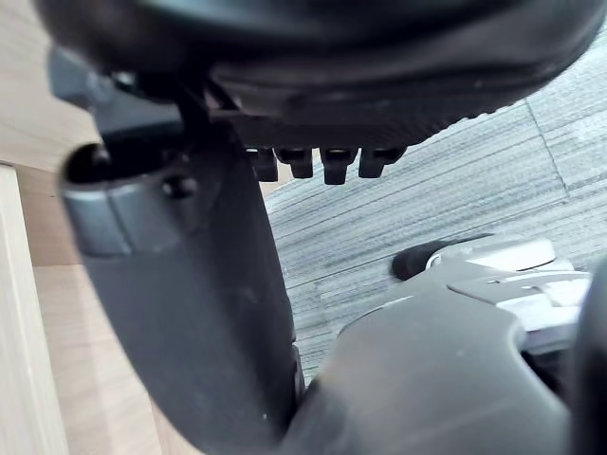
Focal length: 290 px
What is the depth value of the grey carpet seen at (427, 190)?
A. 56.9 centimetres
B. 35.3 centimetres
A. 56.9 centimetres
Seen from the camera, which is farther off, the spot at pixel (211, 169) or the spot at pixel (444, 362)?
A. the spot at pixel (211, 169)
B. the spot at pixel (444, 362)
B. the spot at pixel (444, 362)
distance camera the spot at pixel (379, 371)
A. 7.7 centimetres
B. 3.6 centimetres
C. 1.7 centimetres
A. 7.7 centimetres
Please identify which of the spot at pixel (535, 168) and the spot at pixel (55, 439) is nearest the camera.
A. the spot at pixel (55, 439)
B. the spot at pixel (535, 168)
A. the spot at pixel (55, 439)
How far off is the spot at pixel (429, 148) from whoever took this picture?
A. 96.6 centimetres
B. 57.1 centimetres
C. 33.7 centimetres
D. 163.5 centimetres
B. 57.1 centimetres
Measure the spot at pixel (535, 168) to the grey carpet seen at (427, 190), straight line.
A. 8.4 centimetres
B. 38.8 centimetres
C. 18.0 centimetres
C. 18.0 centimetres
